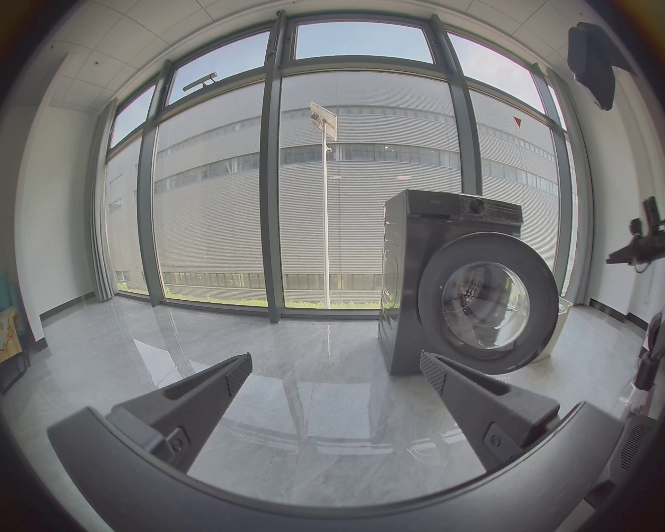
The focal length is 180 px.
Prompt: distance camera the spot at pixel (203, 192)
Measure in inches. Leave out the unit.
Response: 48.8

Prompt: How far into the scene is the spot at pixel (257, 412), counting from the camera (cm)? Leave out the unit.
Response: 56.6

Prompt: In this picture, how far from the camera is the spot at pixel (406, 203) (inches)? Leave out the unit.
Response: 22.8

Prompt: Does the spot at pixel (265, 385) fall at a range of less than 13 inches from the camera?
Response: no

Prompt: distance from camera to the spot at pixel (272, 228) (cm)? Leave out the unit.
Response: 117.5

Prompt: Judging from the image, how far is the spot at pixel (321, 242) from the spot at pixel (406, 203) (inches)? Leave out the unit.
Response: 30.6

